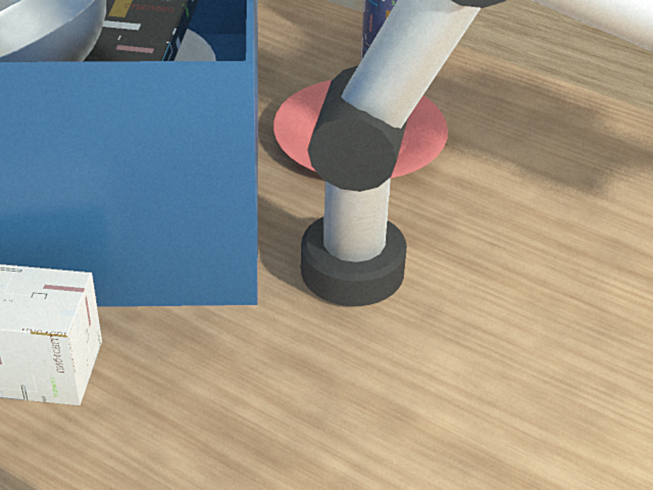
[request] What's the z-distance of the spot at 372,412 from the camera? Use a full sentence.
[reply] In this image, the depth of the spot at 372,412 is roughly 82.1 centimetres.
[request] What's the z-distance of the spot at 578,150 from the camera? Use a full sentence.
[reply] In this image, the depth of the spot at 578,150 is roughly 106.0 centimetres.
[request] What's the z-distance of the bowl at 32,27 from the camera? Use a full sentence.
[reply] In this image, the depth of the bowl at 32,27 is roughly 93.7 centimetres.
[request] What's the z-distance of the spot at 45,189 from the camera? Use a full sentence.
[reply] In this image, the depth of the spot at 45,189 is roughly 81.3 centimetres.
[request] What's the z-distance of the spot at 104,159 from the camera? Use a full sentence.
[reply] In this image, the depth of the spot at 104,159 is roughly 79.9 centimetres.
[request] What's the z-distance of the spot at 92,478 from the camera? Use a full sentence.
[reply] In this image, the depth of the spot at 92,478 is roughly 77.1 centimetres.
[request] Could you tell me how far apart the spot at 372,412 and the bowl at 32,27 really are? Use a full sentence.
[reply] The spot at 372,412 and the bowl at 32,27 are 42.0 centimetres apart.
